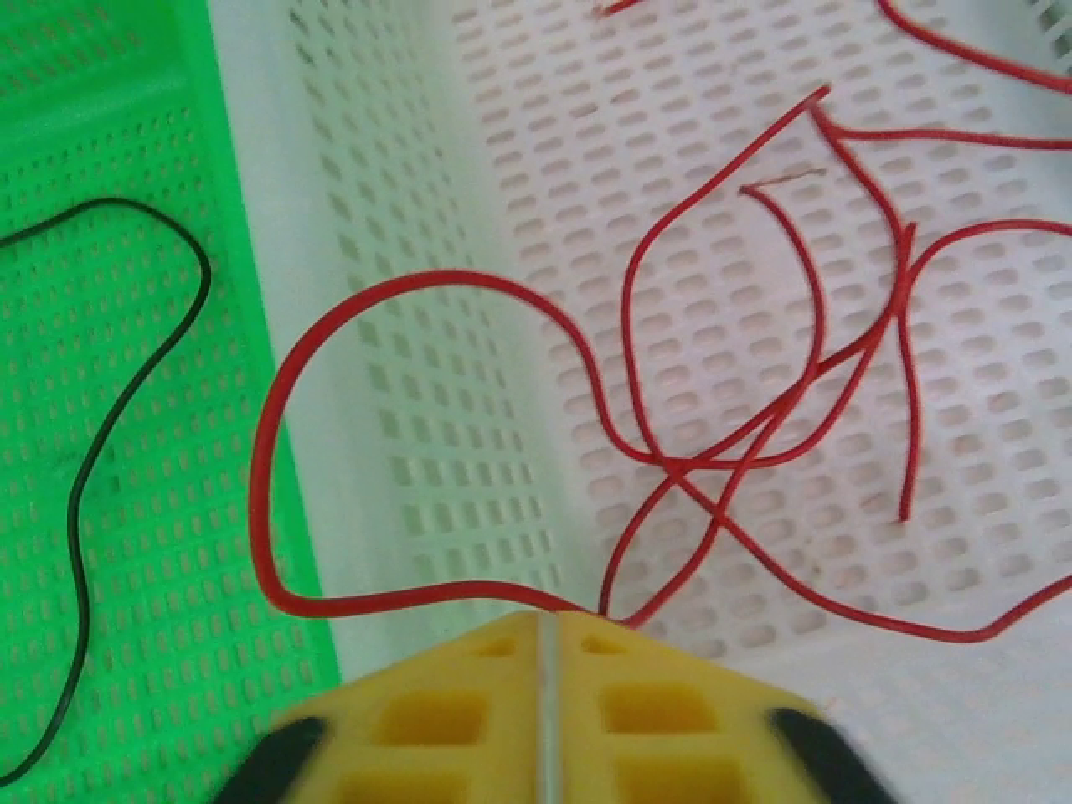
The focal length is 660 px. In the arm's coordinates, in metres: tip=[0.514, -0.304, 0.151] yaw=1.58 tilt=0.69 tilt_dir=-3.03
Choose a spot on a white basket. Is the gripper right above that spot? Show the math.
White basket: pixel (419, 419)
Going straight down, the gripper lands at: (579, 601)
Error right in the picture ≈ -0.034 m
Error up in the picture ≈ 0.044 m
Picture right, in the arm's axes = (cos(yaw), sin(yaw)) = (cos(1.58), sin(1.58)) = (-0.009, 1.000)
Picture up, in the arm's axes = (-sin(yaw), cos(yaw)) = (-1.000, -0.009)
Move = error right · picture right + error up · picture up = -0.034 · (-0.009, 1.000) + 0.044 · (-1.000, -0.009) = (-0.044, -0.034) m
Target = tip + move = (0.514, -0.304) + (-0.044, -0.034) = (0.470, -0.338) m
Distance to move = √((-0.044)² + (-0.034)²) = 0.056 m
Lined up (within 0.02 m)? 0.056 ≥ 0.02, so no
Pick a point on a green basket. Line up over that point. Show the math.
Green basket: pixel (149, 419)
Going straight down, the gripper lands at: (579, 601)
Error right in the picture ≈ -0.153 m
Error up in the picture ≈ 0.062 m
Picture right, in the arm's axes = (cos(yaw), sin(yaw)) = (cos(1.58), sin(1.58)) = (-0.009, 1.000)
Picture up, in the arm's axes = (-sin(yaw), cos(yaw)) = (-1.000, -0.009)
Move = error right · picture right + error up · picture up = -0.153 · (-0.009, 1.000) + 0.062 · (-1.000, -0.009) = (-0.061, -0.154) m
Target = tip + move = (0.514, -0.304) + (-0.061, -0.154) = (0.453, -0.458) m
Distance to move = √((-0.061)² + (-0.154)²) = 0.166 m
Lined up before the move (within 0.02 m)? 0.166 ≥ 0.02, so no
